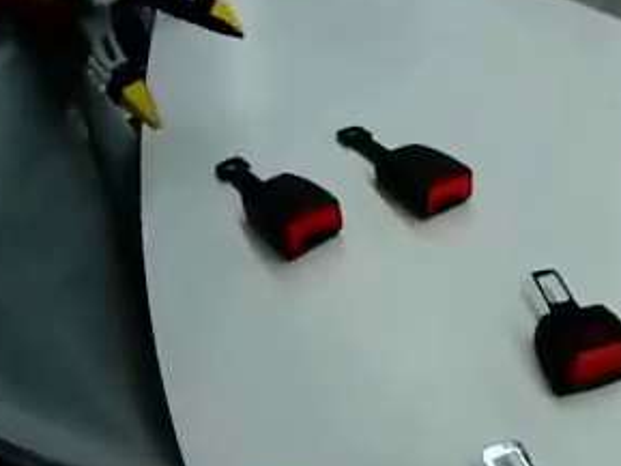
Operator: Depth to the point at [284, 168], please.
A) 16 inches
B) 6 inches
C) 4 inches
D) 10 inches
Robot: A
Operator: The point at [508, 194] and the point at [490, 11]: which one is nearer to the camera?
A) the point at [490, 11]
B) the point at [508, 194]
Robot: B
Operator: Can you tell me whether the point at [611, 263] or the point at [514, 421] is closer to the camera?
A) the point at [514, 421]
B) the point at [611, 263]
Robot: A
Operator: Q: distance between the point at [611, 263] and the point at [596, 439]?
A) 6 inches
B) 10 inches
Robot: A
